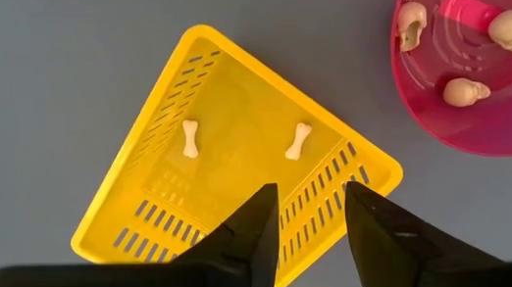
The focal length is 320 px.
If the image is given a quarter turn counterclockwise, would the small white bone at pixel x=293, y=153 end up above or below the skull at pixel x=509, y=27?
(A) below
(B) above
A
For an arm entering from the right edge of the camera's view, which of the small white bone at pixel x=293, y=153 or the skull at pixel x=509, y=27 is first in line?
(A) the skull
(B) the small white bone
A
